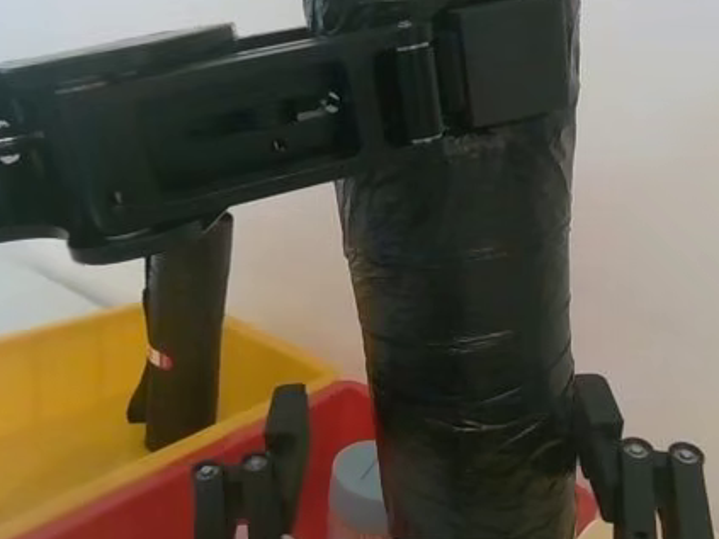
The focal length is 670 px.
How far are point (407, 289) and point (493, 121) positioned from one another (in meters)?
0.036

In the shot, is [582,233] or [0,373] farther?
[0,373]

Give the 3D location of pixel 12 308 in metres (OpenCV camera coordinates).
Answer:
(-0.309, 0.035, 0.621)

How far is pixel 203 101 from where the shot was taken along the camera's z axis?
0.088 meters

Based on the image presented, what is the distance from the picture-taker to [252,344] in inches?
19.04

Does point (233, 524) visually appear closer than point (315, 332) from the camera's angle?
Yes

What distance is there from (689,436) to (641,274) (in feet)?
0.316

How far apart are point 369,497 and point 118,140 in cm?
25.9

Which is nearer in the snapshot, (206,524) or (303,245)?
(206,524)

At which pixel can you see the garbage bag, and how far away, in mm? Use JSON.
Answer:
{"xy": [464, 257], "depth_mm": 118}

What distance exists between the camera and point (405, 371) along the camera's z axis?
13.3cm

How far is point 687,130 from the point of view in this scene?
1.069 ft

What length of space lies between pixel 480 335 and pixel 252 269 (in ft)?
1.432

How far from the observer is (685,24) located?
1.030 feet

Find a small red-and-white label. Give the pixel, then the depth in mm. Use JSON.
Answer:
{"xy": [160, 361], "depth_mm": 423}

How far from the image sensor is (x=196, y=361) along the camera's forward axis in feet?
1.394

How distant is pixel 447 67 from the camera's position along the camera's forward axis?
0.100 metres

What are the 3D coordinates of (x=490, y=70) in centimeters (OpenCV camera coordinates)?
(2.0, -3.0, 10.0)

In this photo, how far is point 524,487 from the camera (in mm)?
150
